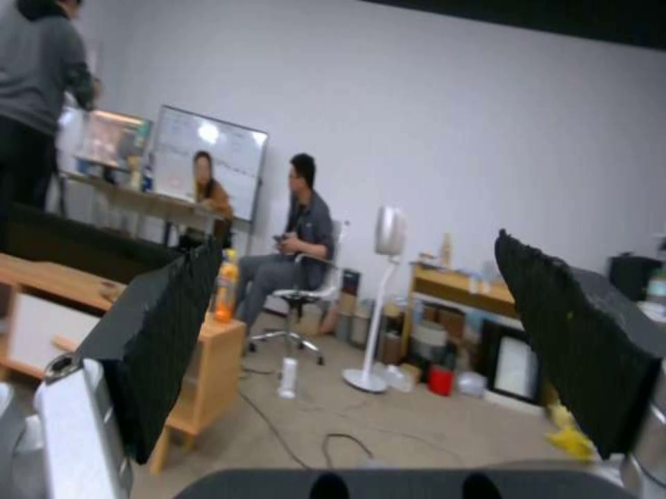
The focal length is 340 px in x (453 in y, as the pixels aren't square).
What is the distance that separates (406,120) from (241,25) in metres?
2.400

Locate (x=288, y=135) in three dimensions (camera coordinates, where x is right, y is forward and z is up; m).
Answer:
(-0.611, 4.399, 1.103)

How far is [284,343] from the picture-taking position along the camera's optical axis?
9.332 feet

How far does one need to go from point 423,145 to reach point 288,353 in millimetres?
2626

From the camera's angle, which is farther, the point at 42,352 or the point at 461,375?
the point at 461,375

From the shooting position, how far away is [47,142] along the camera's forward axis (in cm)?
204.6

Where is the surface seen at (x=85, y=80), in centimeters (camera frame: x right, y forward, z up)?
(-159.4, 212.7, 79.8)

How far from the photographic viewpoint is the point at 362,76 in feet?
14.097

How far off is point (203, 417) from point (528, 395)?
281.2cm

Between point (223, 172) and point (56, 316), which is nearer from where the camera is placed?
point (56, 316)

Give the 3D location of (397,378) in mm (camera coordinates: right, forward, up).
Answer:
(465, 2553, -745)

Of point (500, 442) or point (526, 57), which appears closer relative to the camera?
point (500, 442)

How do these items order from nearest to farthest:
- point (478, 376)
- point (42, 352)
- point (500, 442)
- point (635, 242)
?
point (42, 352) < point (500, 442) < point (478, 376) < point (635, 242)

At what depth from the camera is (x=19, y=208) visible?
1.570 m

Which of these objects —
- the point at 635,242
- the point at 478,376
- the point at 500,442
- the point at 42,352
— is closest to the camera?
the point at 42,352

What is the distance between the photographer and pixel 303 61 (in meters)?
4.394

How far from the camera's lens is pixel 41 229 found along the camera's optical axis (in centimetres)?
154.3

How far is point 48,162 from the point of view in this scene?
6.772 feet

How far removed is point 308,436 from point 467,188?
3277 millimetres

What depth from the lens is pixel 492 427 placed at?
7.584 feet

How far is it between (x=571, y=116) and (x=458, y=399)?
3.079 metres

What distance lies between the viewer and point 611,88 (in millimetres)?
3963

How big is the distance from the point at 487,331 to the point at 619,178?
235.8 centimetres
